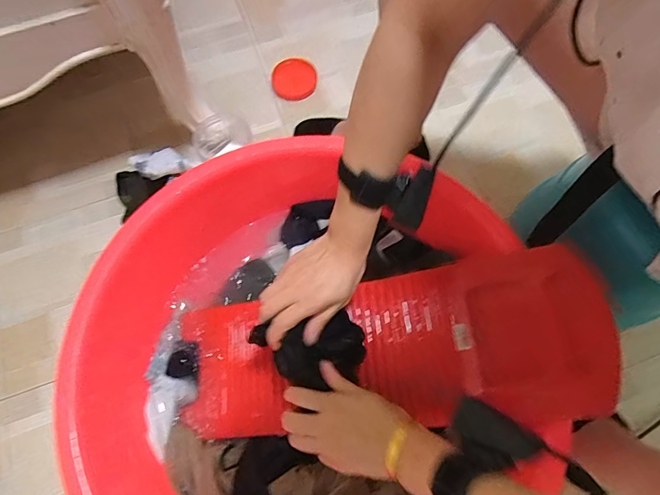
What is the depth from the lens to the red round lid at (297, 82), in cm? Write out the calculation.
Edges: (270, 79), (318, 79)
True span parallel to the image plane ≈ 9.9 cm
Apparent span = 318 − 270 = 48 px
Focal length ≈ 400 px
Depth = focal length × true span ÷ apparent span = 400 × 9.9 ÷ 48 = 82.5 cm
